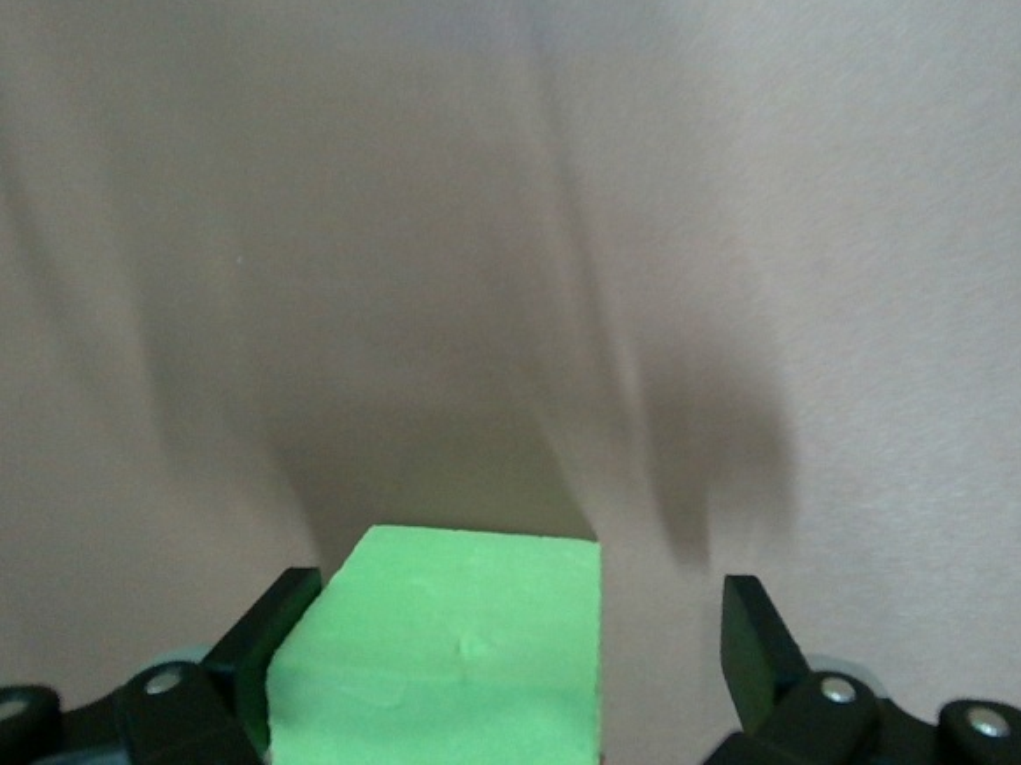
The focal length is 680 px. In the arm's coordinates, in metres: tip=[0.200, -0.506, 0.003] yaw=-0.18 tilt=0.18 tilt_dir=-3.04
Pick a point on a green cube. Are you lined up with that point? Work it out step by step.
Green cube: pixel (439, 641)
Spot straight below the gripper: (524, 608)
Offset right in the image ≈ -0.006 m
Offset up in the image ≈ 0.013 m (measured in the arm's xy plane; from this camera angle, the point appears below the landing spot)
Image right, in the arm's axes = (cos(yaw), sin(yaw)) = (cos(-0.18), sin(-0.18)) = (0.984, -0.179)
Image up, in the arm's axes = (-sin(yaw), cos(yaw)) = (0.179, 0.984)
Move = offset right × image right + offset up × image up = -0.006 × (0.984, -0.179) + 0.013 × (0.179, 0.984) = (-0.004, 0.014) m
Goal = tip + move = (0.200, -0.506) + (-0.004, 0.014) = (0.196, -0.492) m
Length of the move = √((-0.004)² + 0.014²) = 0.015 m
Lined up (within 0.02 m)? 0.015 < 0.02, so yes
